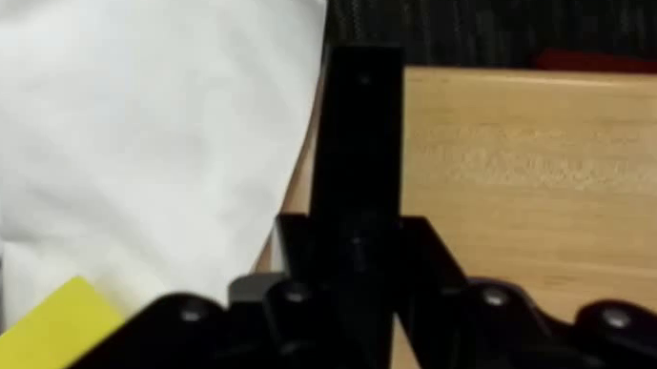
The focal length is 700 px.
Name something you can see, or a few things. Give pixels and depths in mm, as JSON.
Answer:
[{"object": "white cloth", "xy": [100, 78], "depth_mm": 341}, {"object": "wooden desk", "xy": [633, 174], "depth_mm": 335}]

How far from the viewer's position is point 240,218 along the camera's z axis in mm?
351

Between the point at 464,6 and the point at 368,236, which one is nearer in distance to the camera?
the point at 368,236

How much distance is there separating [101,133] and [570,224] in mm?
230

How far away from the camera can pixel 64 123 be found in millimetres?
341

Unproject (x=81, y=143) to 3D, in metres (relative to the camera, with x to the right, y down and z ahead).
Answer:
(-0.126, -0.021, 0.344)

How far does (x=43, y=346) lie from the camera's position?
0.312 metres

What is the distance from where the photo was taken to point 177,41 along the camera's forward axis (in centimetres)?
34.2

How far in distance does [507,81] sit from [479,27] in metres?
0.984

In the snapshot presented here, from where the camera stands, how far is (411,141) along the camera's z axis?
1.131ft

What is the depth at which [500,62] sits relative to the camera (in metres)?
1.279

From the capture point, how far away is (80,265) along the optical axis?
1.186 ft

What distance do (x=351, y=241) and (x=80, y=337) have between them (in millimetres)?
210

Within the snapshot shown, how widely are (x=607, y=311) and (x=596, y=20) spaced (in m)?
1.226

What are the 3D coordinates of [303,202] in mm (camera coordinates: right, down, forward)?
(-13, 9, 353)

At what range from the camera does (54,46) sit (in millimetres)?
335

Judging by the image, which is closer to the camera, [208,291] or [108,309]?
[108,309]

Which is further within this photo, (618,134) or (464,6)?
(464,6)
